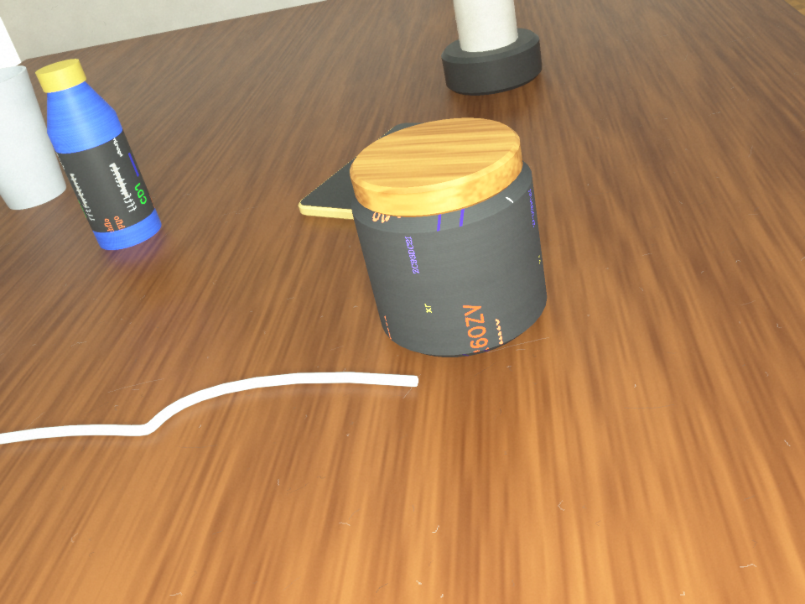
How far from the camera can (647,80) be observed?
0.663 meters

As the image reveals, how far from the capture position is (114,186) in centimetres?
56.8

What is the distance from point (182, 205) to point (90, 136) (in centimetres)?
10.6

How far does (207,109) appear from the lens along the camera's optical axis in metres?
0.858

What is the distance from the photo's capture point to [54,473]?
15.06 inches

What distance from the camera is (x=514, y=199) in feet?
1.178

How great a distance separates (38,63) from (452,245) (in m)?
1.170

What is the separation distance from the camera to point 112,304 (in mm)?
519

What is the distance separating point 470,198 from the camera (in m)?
0.348

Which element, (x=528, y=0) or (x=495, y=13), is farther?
(x=528, y=0)

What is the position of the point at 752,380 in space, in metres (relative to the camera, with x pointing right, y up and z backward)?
(0.151, -0.034, -0.339)

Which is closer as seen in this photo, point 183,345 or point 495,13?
point 183,345

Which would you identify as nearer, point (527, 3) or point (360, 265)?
point (360, 265)

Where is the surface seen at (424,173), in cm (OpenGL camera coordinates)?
(1.0, 5.8, -35.6)

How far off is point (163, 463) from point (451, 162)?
0.640ft

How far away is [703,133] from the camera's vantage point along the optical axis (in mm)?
554

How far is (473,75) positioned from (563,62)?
4.01 inches
